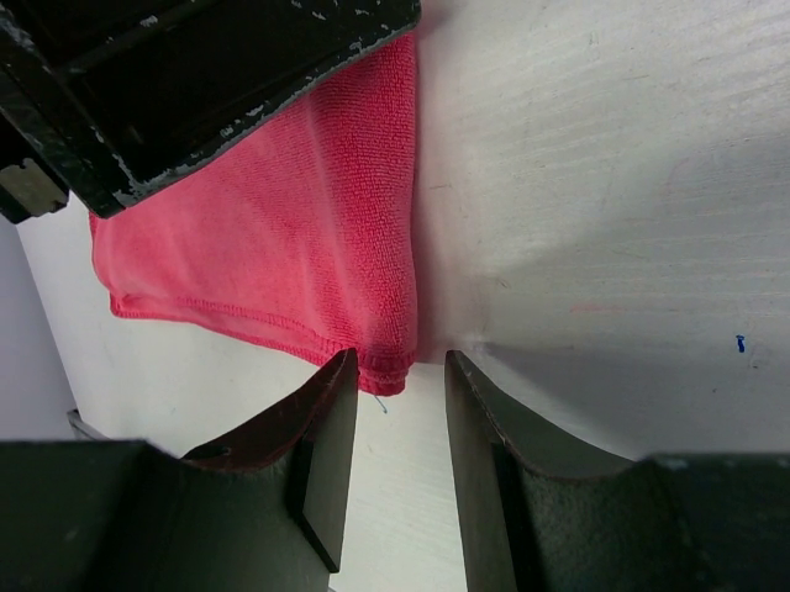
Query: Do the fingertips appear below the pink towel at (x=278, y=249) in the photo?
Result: Yes.
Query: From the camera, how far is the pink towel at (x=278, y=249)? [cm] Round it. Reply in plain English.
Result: About 20 centimeters from the camera.
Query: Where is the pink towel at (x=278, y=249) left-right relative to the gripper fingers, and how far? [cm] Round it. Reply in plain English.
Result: About 5 centimeters left, I think.
